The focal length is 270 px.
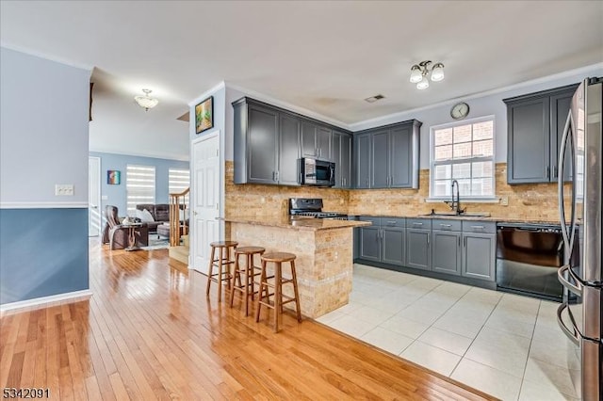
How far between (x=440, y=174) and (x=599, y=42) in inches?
90.2

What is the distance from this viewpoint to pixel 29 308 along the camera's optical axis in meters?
2.86

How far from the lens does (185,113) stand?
532cm

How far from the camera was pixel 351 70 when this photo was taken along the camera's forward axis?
11.4ft

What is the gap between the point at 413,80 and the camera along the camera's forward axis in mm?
3209

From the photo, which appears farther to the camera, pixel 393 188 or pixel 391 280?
pixel 393 188

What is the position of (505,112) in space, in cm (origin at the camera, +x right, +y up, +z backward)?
(297, 128, -398)

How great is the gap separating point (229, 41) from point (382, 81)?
2096mm

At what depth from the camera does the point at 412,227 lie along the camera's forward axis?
425 cm

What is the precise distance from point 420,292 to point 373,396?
84.6 inches

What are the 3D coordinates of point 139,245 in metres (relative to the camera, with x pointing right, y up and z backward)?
(-3.87, -1.07, -6.56)

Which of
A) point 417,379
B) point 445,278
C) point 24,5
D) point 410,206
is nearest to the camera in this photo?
point 417,379

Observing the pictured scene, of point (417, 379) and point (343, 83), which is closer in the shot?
point (417, 379)

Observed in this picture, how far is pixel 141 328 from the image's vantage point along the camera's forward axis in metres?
2.41

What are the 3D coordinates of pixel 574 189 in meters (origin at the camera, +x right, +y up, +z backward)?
(1.68, 0.07, -1.69)

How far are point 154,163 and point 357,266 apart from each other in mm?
8077

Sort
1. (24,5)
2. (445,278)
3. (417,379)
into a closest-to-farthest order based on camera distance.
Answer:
(417,379) < (24,5) < (445,278)

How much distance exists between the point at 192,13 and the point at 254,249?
2.31 metres

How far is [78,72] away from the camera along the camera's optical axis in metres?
3.27

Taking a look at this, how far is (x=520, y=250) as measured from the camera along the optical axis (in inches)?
129

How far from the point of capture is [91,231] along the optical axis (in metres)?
8.37

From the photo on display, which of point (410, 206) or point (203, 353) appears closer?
point (203, 353)

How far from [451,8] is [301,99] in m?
2.52
